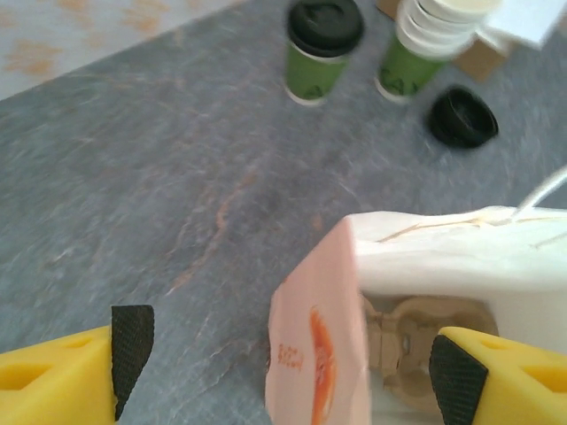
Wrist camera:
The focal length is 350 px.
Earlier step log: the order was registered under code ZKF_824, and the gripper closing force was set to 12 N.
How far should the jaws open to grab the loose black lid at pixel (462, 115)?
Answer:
The loose black lid at pixel (462, 115): about 8.3cm.
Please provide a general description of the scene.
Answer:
The scene shows a grey, stone-patterned surface with green cups and black lids towards the back. An open, light-coloured bag with orange markings stands in the foreground with a brown item within it. Two yellow gripper fingers with black pads are visible at the lower edges.
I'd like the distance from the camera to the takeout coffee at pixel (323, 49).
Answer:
About 36.5cm from the camera.
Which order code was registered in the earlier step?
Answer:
The order code registered in the earlier step was ZKF_824.
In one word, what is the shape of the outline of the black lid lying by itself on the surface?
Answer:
Round
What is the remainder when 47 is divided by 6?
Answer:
The remainder when 47 is divided by 6 is 5.
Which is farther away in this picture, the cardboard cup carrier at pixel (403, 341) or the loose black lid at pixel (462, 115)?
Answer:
Probably the loose black lid.
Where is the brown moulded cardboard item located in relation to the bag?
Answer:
The brown moulded cardboard item is inside the open bag.
